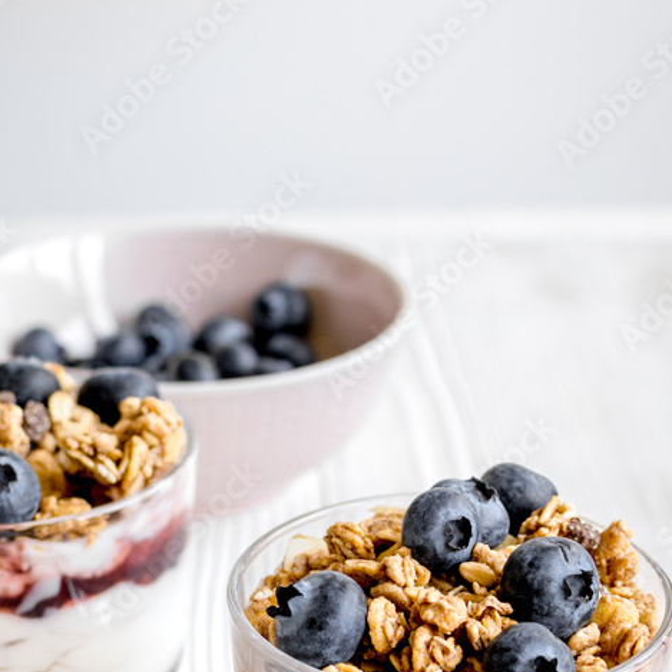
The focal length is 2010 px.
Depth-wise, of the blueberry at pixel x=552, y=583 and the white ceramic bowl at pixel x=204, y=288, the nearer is the blueberry.
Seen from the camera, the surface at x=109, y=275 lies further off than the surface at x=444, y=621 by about 221 millimetres.
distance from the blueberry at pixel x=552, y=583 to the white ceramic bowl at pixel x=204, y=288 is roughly 252 millimetres
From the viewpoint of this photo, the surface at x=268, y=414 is 489 millimetres away.
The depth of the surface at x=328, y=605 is 342 millimetres.
